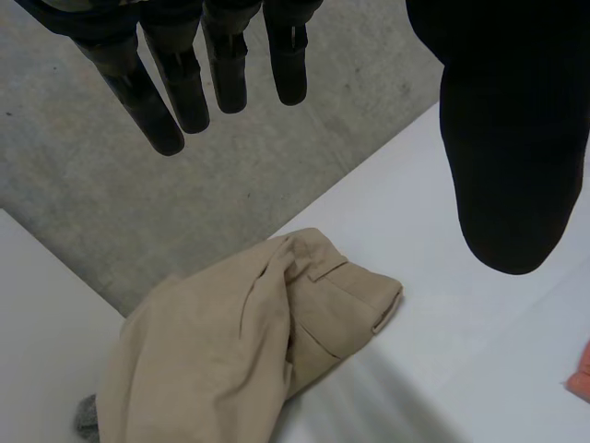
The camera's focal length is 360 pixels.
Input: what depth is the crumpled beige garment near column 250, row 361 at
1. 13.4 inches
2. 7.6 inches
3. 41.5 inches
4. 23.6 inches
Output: 1
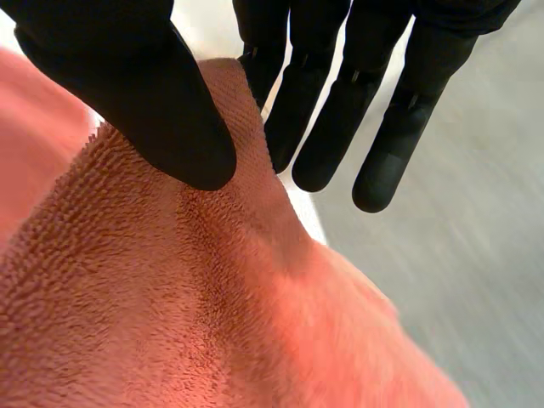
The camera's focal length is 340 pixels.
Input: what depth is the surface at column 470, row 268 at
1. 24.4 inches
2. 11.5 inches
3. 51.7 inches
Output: 1
